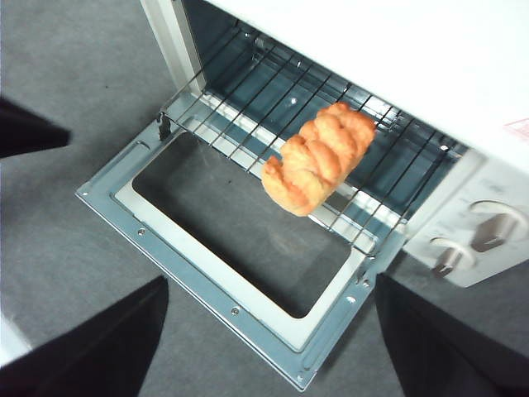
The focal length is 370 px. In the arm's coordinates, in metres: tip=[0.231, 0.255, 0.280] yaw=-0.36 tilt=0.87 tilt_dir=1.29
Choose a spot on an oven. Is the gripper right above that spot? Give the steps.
Oven: pixel (438, 188)
Where the gripper would land: (293, 355)
Offset right in the image ≈ 0.105 m
Offset up in the image ≈ 0.096 m
Image right, in the arm's axes = (cos(yaw), sin(yaw)) = (cos(-0.36), sin(-0.36)) = (0.936, -0.352)
Image up, in the arm's axes = (-sin(yaw), cos(yaw)) = (0.352, 0.936)
Move = offset right · image right + offset up · image up = 0.105 · (0.936, -0.352) + 0.096 · (0.352, 0.936) = (0.132, 0.053) m
Target = tip + move = (0.231, 0.255) + (0.132, 0.053) = (0.363, 0.308) m
Length of the move = √(0.132² + 0.053²) = 0.142 m
Lined up (within 0.02 m)? 0.142 ≥ 0.02, so no
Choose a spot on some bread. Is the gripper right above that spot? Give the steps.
Bread: pixel (320, 155)
Where the gripper would land: (293, 355)
Offset right in the image ≈ 0.027 m
Offset up in the image ≈ 0.141 m
Image right, in the arm's axes = (cos(yaw), sin(yaw)) = (cos(-0.36), sin(-0.36)) = (0.936, -0.352)
Image up, in the arm's axes = (-sin(yaw), cos(yaw)) = (0.352, 0.936)
Move = offset right · image right + offset up · image up = 0.027 · (0.936, -0.352) + 0.141 · (0.352, 0.936) = (0.075, 0.122) m
Target = tip + move = (0.231, 0.255) + (0.075, 0.122) = (0.306, 0.377) m
Length of the move = √(0.075² + 0.122²) = 0.143 m
Lined up (within 0.02 m)? 0.143 ≥ 0.02, so no
